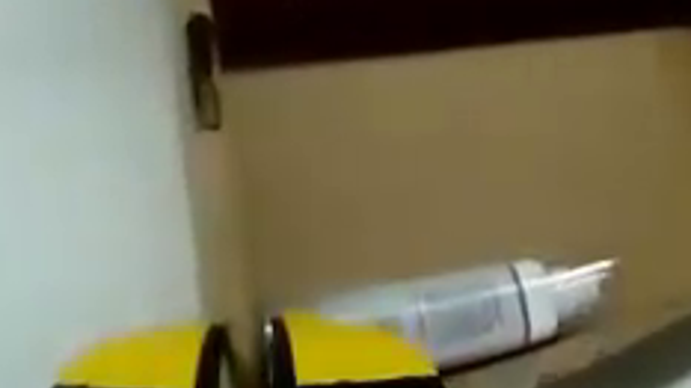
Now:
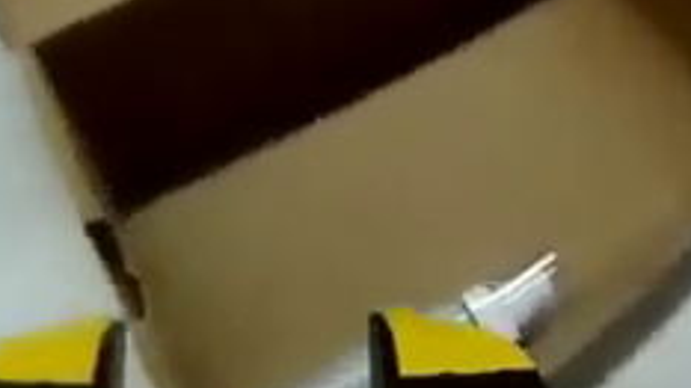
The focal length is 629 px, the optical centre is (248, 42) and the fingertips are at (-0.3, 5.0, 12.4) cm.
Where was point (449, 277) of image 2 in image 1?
[505, 247]
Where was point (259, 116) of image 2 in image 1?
[363, 27]
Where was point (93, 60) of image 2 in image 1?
out of view
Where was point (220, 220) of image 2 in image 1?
[308, 105]
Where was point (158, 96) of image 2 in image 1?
out of view
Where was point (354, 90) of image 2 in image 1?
[456, 41]
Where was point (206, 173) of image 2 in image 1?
[300, 62]
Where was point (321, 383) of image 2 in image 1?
[357, 304]
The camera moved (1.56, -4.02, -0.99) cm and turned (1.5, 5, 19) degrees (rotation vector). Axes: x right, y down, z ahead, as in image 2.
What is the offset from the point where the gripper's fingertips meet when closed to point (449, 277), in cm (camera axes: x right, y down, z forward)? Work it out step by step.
In image 1: (505, 247)
Lens distortion: too large to triangulate
Depth by eye ≈ 21.8 cm
Right of the camera ≈ 7.6 cm
Down from the camera ≈ 8.9 cm
From the fingertips = (right, down, depth) - fingertips = (7.6, 8.9, 21.8) - (-0.3, 5.0, 12.4) = (7.9, 3.9, 9.4) cm
Would the fingertips close on that exact spot? no
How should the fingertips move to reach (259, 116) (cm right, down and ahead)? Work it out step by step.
In image 1: (363, 27)
Lens distortion: small
With the camera's turn undone = (363, 27) rotated by (-1.5, -5, -19) degrees = (300, 16)
Parallax in y = 16 - 116 = -100 px
Pixels from centre = 16 - 42 = -26 px
Depth = (focal length * move down - pixels from centre * move ahead) / parallax = (629 * (-4.02) - (-26) * (-0.99)) / (-100) = (-2528.58 - 25.74) / (-100) = -2554.32 / (-100) = 25.5 cm
Right of the camera = (x - centre x) * depth / focal length = (259 - 248) * 25.5 / 629 = 0.4 cm
Down from the camera = (y - centre y) * depth / focal length = (116 - 42) * 25.5 / 629 = 3.0 cm
From the fingertips = (right, down, depth) - fingertips = (0.4, 3.0, 25.5) - (-0.3, 5.0, 12.4) = (0.7, -2.0, 13.1) cm
Would the fingertips close on that exact spot? no
